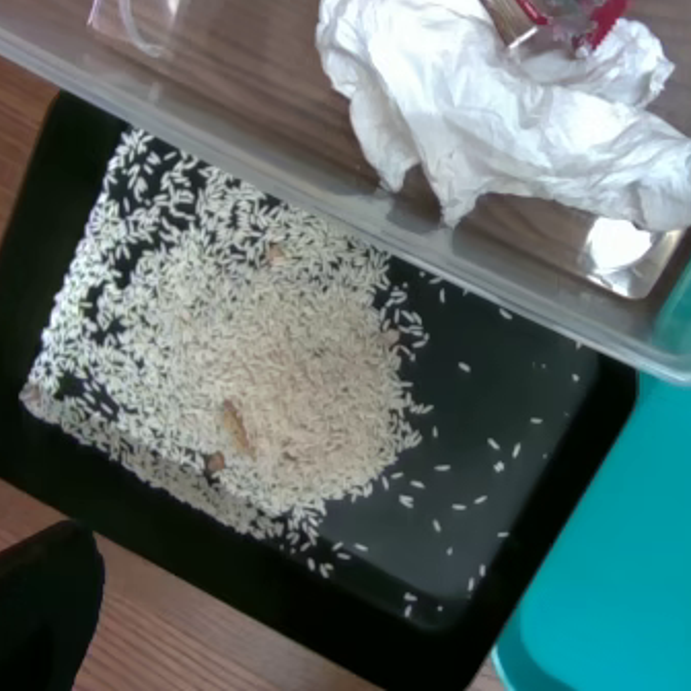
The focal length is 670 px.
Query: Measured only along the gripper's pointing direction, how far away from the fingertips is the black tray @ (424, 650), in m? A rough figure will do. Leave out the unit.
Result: 0.15
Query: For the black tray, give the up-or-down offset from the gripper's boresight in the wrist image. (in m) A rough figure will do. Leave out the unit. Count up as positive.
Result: -0.21
